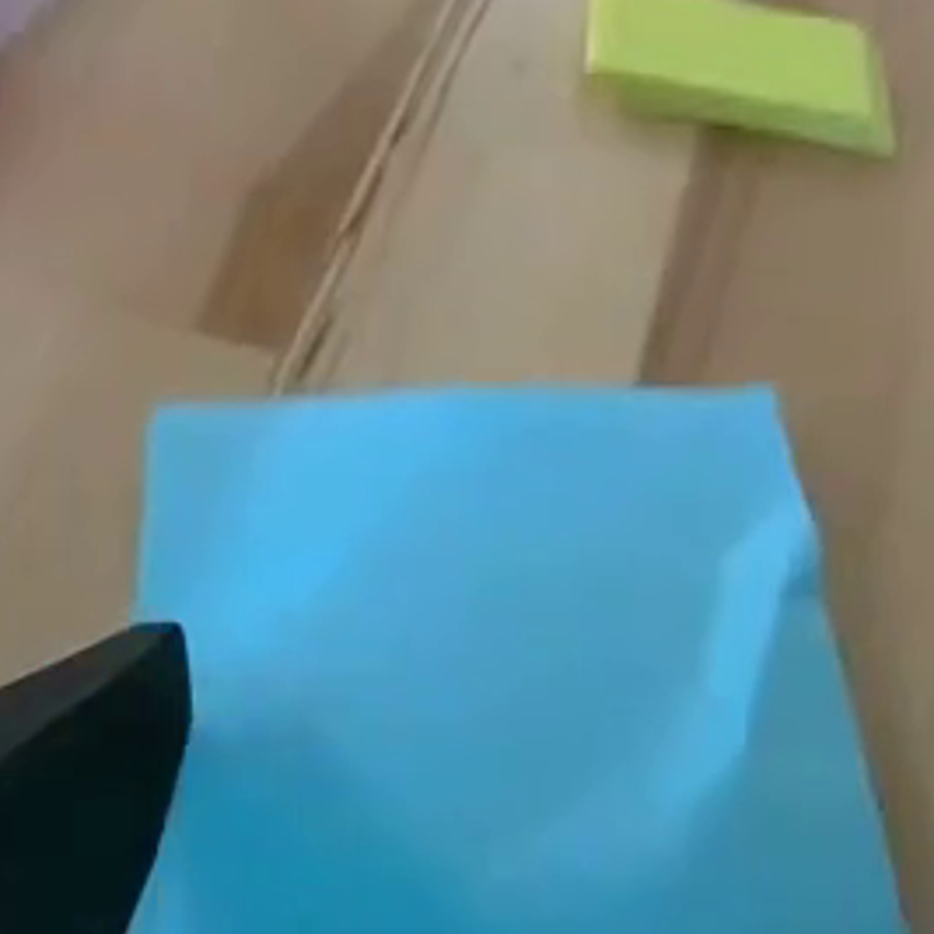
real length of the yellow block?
1.9 inches

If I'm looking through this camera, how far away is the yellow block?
6.9 inches

